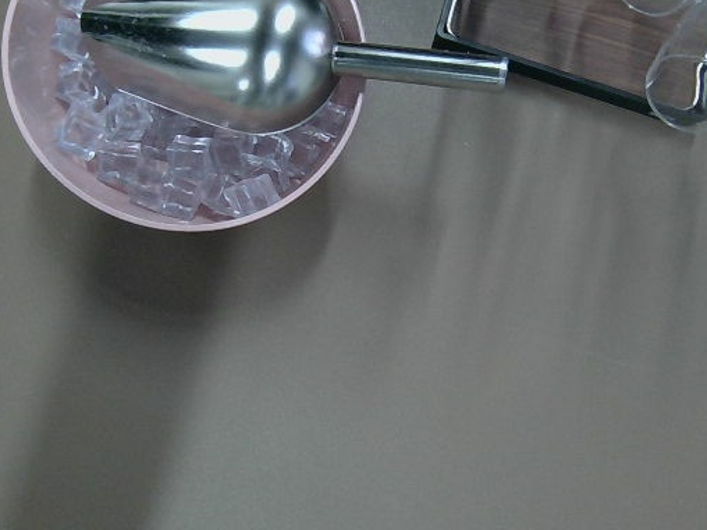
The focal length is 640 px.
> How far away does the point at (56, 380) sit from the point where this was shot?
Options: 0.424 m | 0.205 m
0.424 m
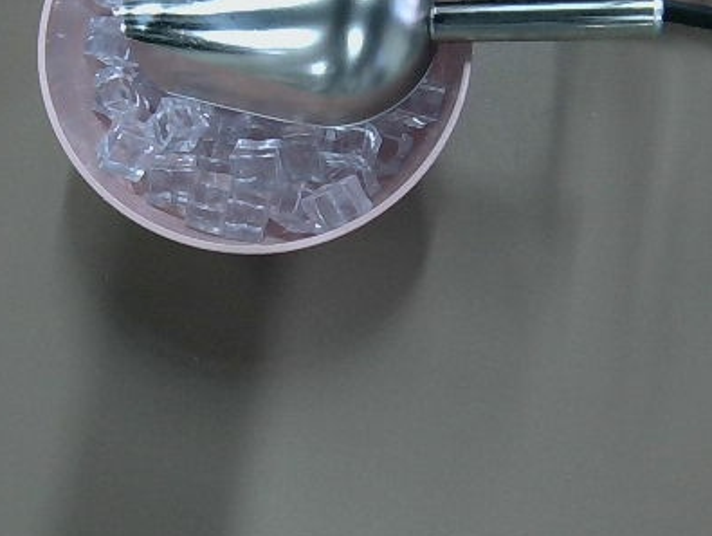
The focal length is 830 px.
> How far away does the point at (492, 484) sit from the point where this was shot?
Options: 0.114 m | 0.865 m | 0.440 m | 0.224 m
0.440 m
